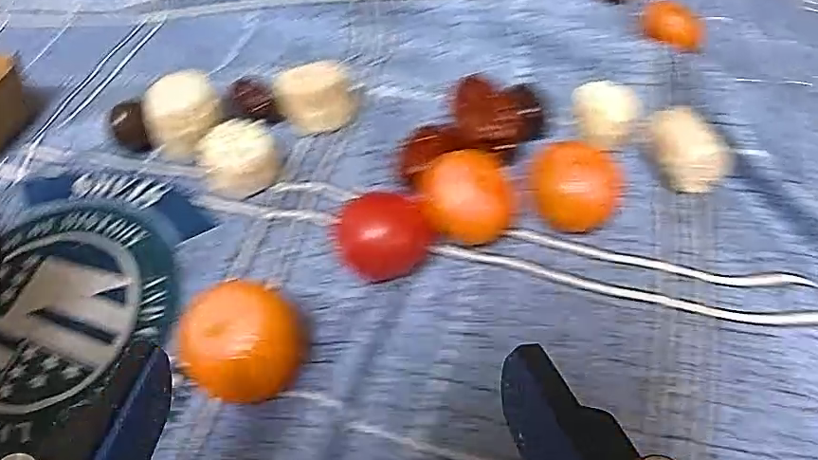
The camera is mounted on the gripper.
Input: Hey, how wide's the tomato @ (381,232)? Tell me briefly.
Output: My estimate is 3.0 cm.
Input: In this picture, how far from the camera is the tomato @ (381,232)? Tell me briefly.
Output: That's 18.3 cm.
